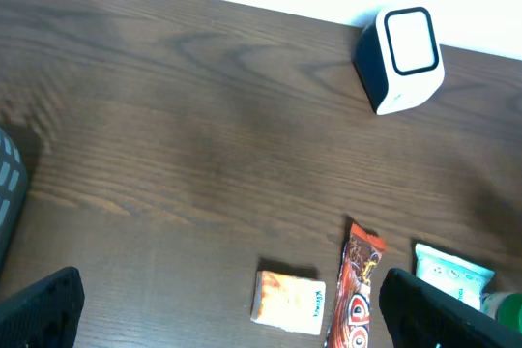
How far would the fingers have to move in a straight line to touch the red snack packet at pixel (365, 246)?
31.4 cm

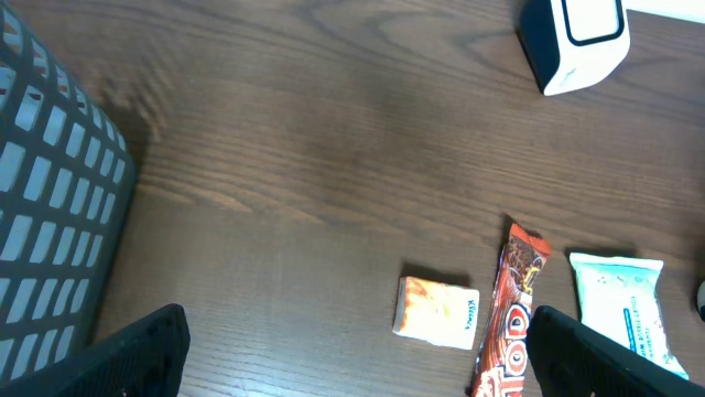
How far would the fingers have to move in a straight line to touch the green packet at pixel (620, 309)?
36.9 cm

